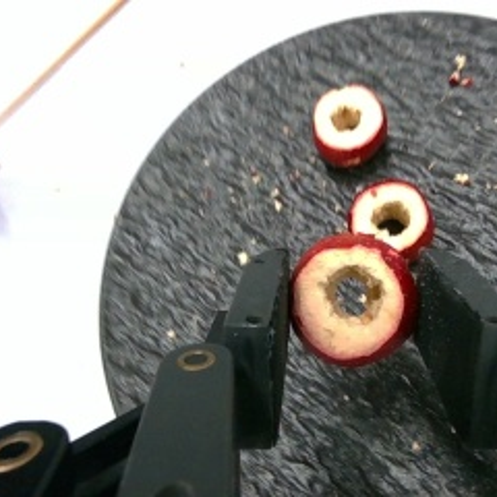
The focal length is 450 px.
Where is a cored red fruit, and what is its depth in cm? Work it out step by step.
Position in the image: (348, 108)
Endpoints: (349, 85), (349, 166)
Size in pixels = 166 - 85 = 81 px
True size ≈ 3.1 cm
Distance from the camera = focal length × true size / size in pixels = 450 × 3.1 / 81 = 17.2 cm
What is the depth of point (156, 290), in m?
0.174
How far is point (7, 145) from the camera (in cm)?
24.6
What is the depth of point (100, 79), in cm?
24.8
